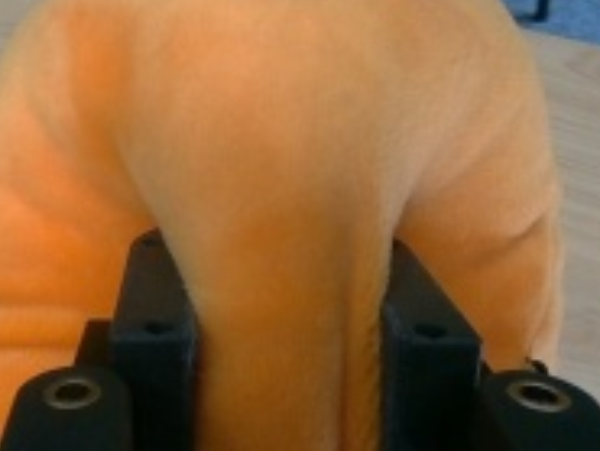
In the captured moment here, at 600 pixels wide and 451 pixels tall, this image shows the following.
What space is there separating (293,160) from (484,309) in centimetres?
5.4

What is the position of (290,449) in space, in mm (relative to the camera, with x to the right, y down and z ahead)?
(-1, 26, 82)

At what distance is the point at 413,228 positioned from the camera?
0.111 metres

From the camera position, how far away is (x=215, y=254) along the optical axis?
8.3 centimetres

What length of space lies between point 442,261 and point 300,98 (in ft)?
0.148

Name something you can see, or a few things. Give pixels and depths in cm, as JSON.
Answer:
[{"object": "plush toy", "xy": [270, 141], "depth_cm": 8.3}]

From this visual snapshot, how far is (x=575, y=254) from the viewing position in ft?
1.086

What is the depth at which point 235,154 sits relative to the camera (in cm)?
8.3

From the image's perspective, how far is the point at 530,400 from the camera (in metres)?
0.076

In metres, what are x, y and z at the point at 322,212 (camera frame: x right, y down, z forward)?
(0.002, -0.001, 0.084)

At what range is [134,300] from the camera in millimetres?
82

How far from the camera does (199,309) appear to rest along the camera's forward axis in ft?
0.273

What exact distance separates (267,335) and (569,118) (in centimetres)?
33.6

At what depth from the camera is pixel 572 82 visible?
39.8 centimetres
